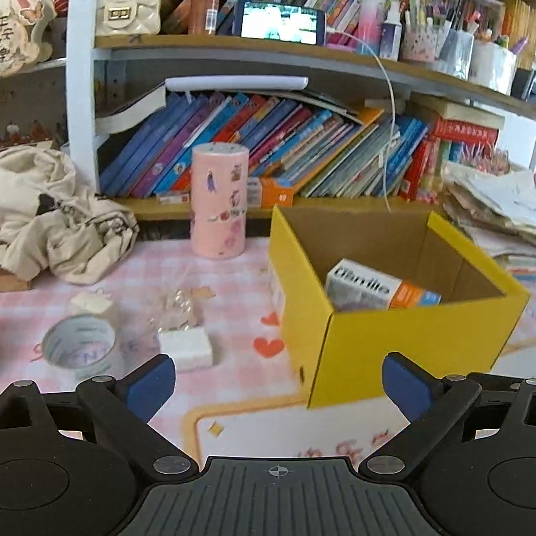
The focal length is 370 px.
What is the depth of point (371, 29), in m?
0.519
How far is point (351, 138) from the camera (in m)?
0.651
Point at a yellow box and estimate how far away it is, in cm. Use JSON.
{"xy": [406, 337], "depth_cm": 30.1}
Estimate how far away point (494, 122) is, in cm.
71.4
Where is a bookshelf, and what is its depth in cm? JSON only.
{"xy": [279, 149], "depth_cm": 64.2}
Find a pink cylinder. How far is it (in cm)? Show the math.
Location: (220, 202)
Endpoints: (190, 200), (247, 201)
Span in the image = sqrt((247 - 190)**2 + (201 - 200)**2) = 57 px
Real span ~ 8.4 cm
Distance = focal length * real span / span in the image = 370 * 8.4 / 57 = 54.5 cm
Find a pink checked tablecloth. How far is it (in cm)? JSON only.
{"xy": [230, 275], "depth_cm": 51.7}
